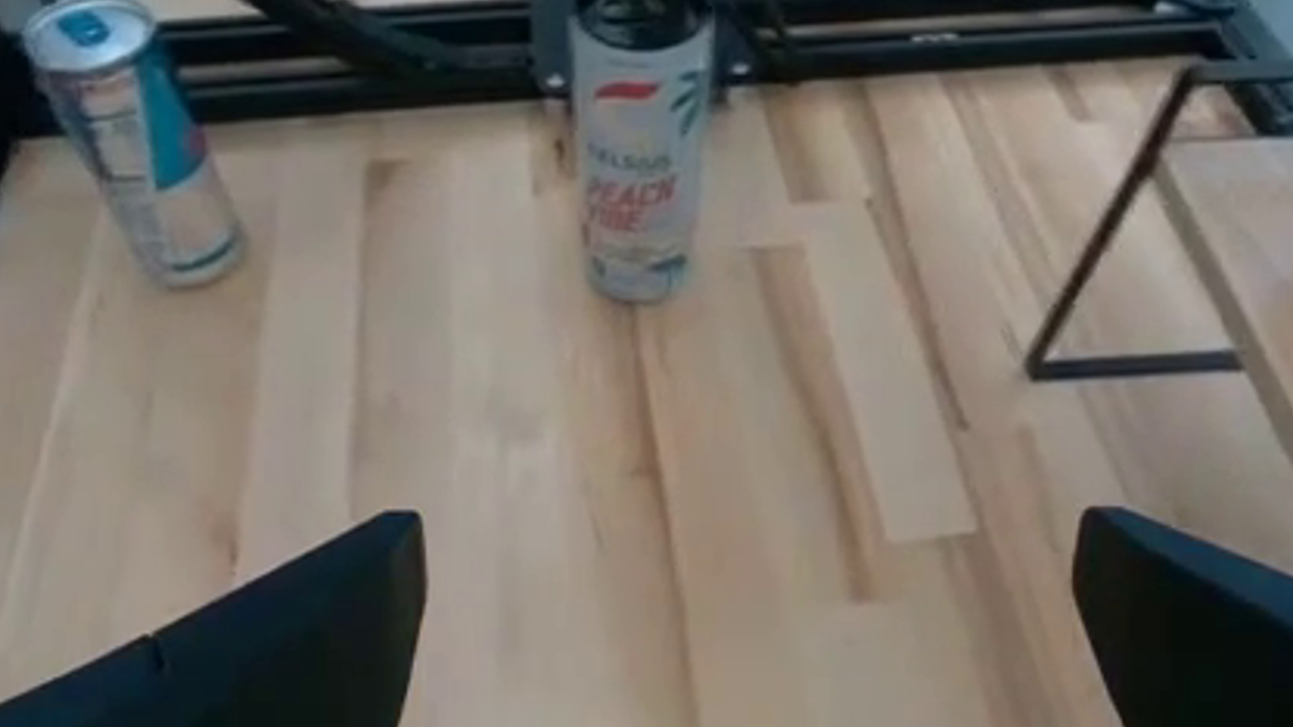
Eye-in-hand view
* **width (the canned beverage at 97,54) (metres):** 0.05
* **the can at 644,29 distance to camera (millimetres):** 390
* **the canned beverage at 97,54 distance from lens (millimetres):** 406
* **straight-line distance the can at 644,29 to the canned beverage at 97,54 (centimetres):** 22
